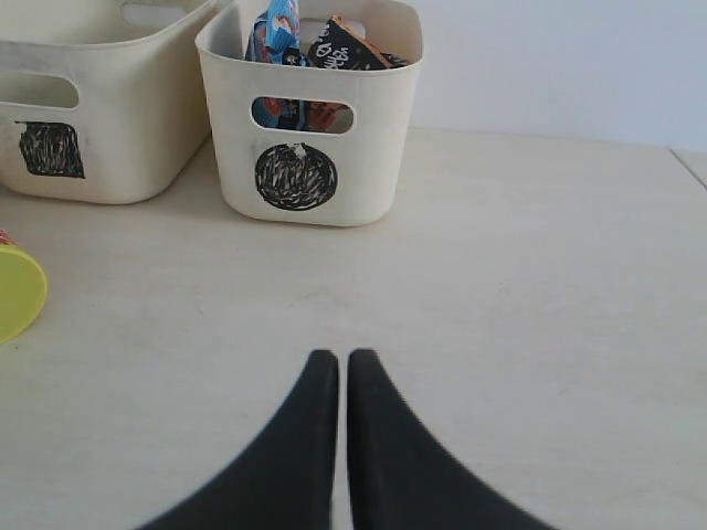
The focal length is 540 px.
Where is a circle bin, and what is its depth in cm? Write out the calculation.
Position in the image: (361, 159)
Edge pixels: (210, 113), (410, 113)
Size in the image = 410 − 210 = 200 px
Real size ≈ 15.6 cm
Distance = focal length × real size / size in the image = 540 × 15.6 / 200 = 42.1 cm
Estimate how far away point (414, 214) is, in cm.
50.4
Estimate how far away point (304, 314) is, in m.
0.387
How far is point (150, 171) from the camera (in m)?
0.477
